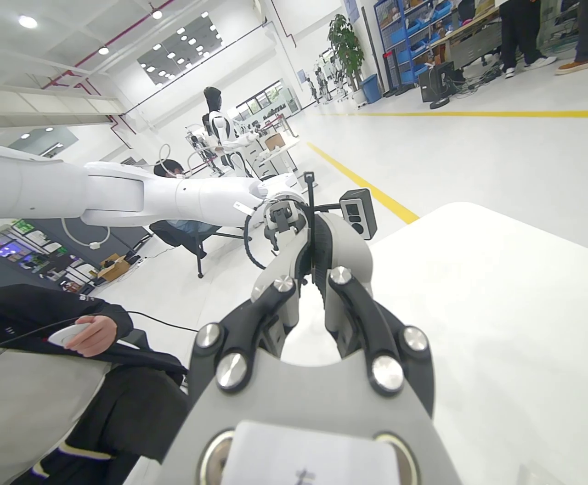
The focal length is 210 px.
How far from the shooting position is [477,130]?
202.0 centimetres

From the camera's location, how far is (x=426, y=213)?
147.2 cm

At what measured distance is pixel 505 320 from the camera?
1.016 ft

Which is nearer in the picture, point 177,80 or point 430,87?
point 430,87

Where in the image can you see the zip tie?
(310, 193)

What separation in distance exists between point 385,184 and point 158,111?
645.6cm

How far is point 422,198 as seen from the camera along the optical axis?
5.300ft

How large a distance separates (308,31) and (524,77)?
4.815 metres

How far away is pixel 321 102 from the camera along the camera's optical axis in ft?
19.827

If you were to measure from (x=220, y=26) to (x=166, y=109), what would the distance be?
8.101 feet

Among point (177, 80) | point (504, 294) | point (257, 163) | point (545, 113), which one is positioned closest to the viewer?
point (504, 294)

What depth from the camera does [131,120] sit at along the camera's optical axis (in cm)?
537.4

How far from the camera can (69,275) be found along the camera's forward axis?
3622 mm

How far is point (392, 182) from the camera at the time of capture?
6.541ft

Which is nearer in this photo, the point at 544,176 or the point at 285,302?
the point at 285,302

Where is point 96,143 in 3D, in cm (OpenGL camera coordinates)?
(-540.4, 207.4, -513.1)

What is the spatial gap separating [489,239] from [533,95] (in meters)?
2.781

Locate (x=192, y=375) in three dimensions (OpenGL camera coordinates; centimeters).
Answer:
(-3.5, -4.4, -6.1)
